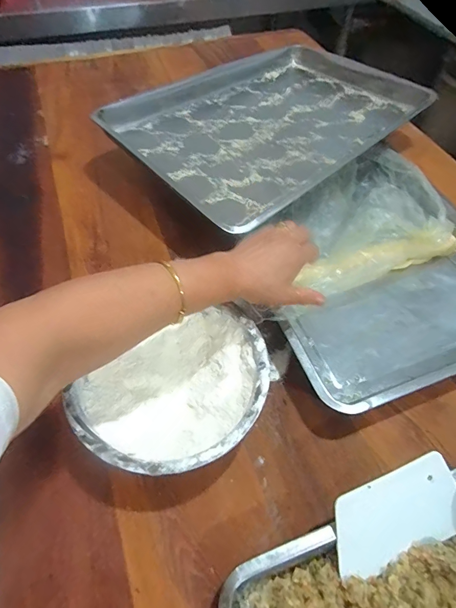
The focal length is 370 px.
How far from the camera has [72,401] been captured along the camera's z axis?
39.7 centimetres

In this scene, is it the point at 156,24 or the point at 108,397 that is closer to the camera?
the point at 108,397

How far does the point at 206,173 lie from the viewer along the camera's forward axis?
654mm

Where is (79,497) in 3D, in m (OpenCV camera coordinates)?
(-0.163, 0.212, 0.410)

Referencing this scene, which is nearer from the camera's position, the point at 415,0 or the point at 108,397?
the point at 108,397

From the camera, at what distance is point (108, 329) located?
304 millimetres

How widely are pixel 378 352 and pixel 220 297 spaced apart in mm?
262

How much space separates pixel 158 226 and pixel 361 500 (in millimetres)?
520

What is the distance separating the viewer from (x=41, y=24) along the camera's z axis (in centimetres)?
124.3

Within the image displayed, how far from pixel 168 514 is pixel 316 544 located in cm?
15.6

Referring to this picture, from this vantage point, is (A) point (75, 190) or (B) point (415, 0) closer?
(A) point (75, 190)

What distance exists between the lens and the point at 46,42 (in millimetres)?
1274

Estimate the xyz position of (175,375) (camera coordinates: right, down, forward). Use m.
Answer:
(-0.068, 0.093, 0.487)

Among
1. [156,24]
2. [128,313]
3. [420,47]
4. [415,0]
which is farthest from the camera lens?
[420,47]

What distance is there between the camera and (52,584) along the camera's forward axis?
368 millimetres

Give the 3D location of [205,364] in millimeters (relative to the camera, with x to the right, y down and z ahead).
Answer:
(-29, 78, 486)

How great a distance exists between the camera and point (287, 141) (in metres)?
0.723

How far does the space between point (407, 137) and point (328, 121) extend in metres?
0.191

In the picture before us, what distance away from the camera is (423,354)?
1.679ft

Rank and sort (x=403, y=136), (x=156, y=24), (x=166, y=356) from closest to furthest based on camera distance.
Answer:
1. (x=166, y=356)
2. (x=403, y=136)
3. (x=156, y=24)

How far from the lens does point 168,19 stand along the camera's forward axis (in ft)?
4.218

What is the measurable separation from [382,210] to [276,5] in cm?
134.2

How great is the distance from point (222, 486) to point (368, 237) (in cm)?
45.0
